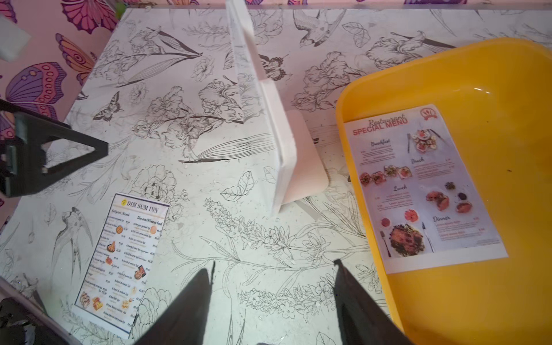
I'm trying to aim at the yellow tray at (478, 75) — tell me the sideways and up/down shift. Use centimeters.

29.8cm to the right, then 7.6cm up

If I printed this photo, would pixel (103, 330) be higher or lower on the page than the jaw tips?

lower

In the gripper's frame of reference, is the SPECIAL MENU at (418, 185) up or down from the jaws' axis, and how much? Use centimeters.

5.5cm down

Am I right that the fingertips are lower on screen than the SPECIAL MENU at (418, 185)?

yes

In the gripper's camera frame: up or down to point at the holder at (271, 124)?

up

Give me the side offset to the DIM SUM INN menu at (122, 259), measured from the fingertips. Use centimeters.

27.7cm to the left

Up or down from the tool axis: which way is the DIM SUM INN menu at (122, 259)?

down

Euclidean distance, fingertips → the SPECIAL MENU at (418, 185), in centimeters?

28.0cm

